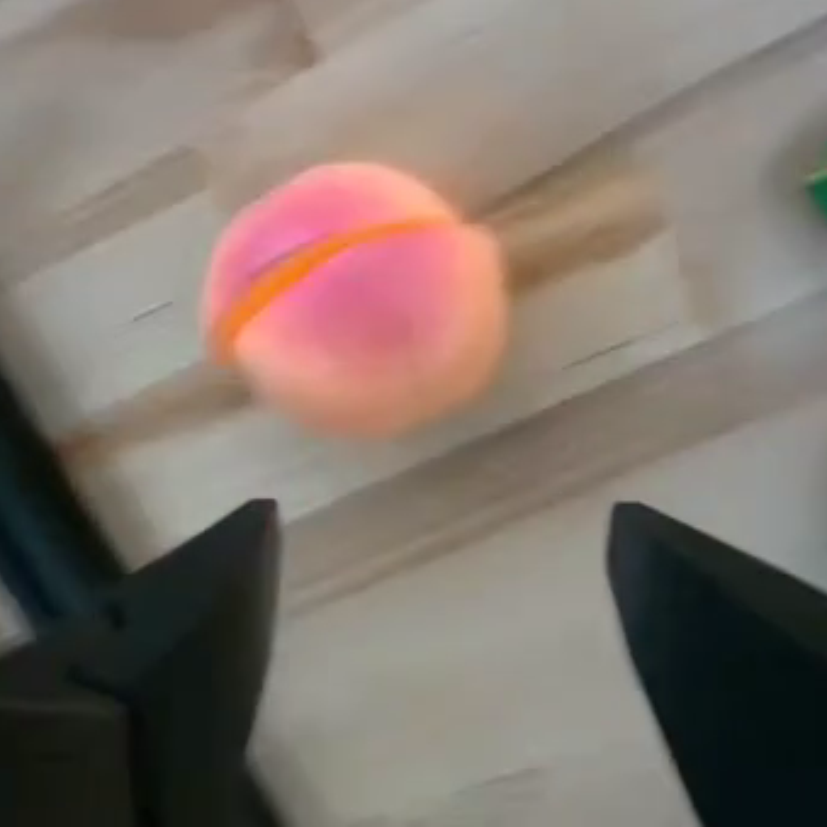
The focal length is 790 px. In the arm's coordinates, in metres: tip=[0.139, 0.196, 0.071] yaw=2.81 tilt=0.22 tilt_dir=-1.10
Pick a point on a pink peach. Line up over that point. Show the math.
Pink peach: pixel (356, 295)
Going straight down, the gripper lands at: (470, 415)
Error right in the image ≈ -0.017 m
Error up in the image ≈ 0.031 m
Image right, in the arm's axes = (cos(yaw), sin(yaw)) = (cos(2.81), sin(2.81)) = (-0.946, 0.326)
Image up, in the arm's axes = (-sin(yaw), cos(yaw)) = (-0.326, -0.946)
Move = error right × image right + error up × image up = -0.017 × (-0.946, 0.326) + 0.031 × (-0.326, -0.946) = (0.006, -0.035) m
New position = tip + move = (0.139, 0.196) + (0.006, -0.035) = (0.145, 0.161) m
Length of the move = √(0.006² + (-0.035)²) = 0.036 m
Lined up to begin with (within 0.02 m)? 0.036 ≥ 0.02, so no
